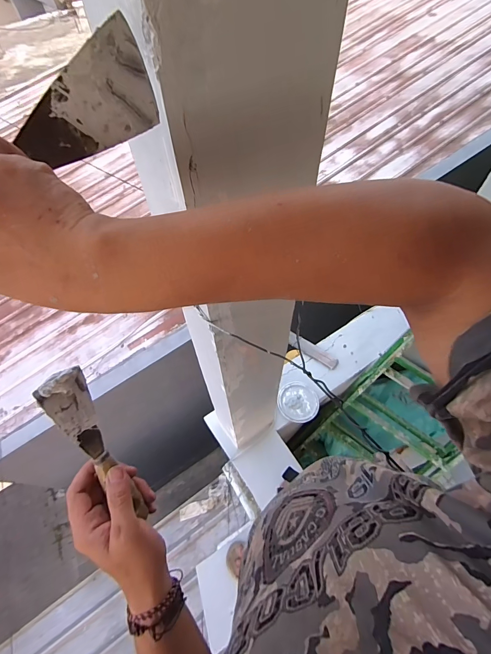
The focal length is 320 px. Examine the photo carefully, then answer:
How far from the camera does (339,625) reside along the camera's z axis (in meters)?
0.217

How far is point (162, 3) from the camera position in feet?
0.643

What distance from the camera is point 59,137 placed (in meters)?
0.198

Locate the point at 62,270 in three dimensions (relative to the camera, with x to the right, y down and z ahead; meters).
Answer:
(-0.091, -0.029, 0.156)

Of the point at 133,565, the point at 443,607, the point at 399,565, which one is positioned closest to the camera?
the point at 443,607

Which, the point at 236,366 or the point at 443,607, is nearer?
the point at 443,607

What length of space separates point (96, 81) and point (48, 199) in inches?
4.11

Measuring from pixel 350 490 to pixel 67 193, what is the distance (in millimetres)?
380

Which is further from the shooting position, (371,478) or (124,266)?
(371,478)

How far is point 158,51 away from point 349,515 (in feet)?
1.321

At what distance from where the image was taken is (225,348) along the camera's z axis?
2.031 ft

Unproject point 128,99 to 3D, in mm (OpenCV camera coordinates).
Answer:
(-83, -160, 214)

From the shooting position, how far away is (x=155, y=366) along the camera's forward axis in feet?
8.966

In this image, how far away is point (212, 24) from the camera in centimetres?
22.5

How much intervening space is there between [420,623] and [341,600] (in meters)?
0.057

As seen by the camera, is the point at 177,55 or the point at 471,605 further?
the point at 177,55

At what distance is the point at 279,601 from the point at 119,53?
1.364 ft

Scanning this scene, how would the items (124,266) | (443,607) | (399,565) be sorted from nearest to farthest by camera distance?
1. (124,266)
2. (443,607)
3. (399,565)

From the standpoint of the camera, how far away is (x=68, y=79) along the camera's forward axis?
0.183 metres

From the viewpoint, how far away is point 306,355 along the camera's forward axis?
1.548 metres

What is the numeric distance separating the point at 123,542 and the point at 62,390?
145 mm

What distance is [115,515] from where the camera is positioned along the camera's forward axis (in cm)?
30.3

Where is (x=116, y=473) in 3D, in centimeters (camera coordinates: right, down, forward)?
(-12.7, 14.3, 32.1)
